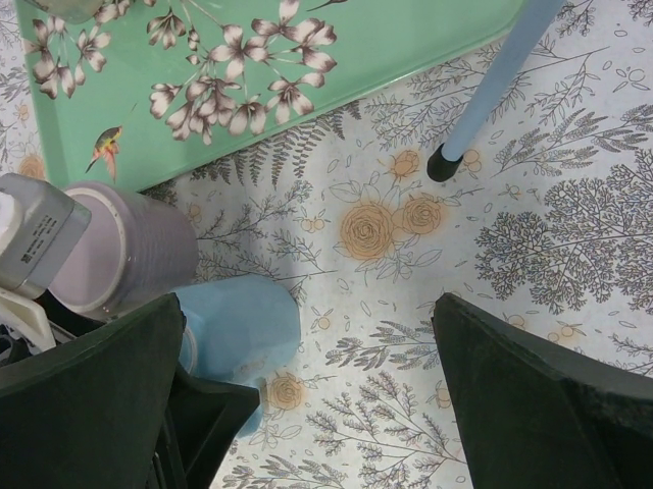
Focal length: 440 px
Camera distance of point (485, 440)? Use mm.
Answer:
About 107 millimeters
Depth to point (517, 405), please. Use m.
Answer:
About 0.090 meters
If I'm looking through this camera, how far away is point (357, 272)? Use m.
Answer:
About 0.332 meters
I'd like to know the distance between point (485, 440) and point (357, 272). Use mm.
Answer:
About 226 millimeters
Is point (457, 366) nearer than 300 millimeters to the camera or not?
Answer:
Yes
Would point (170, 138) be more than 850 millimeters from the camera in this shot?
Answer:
No
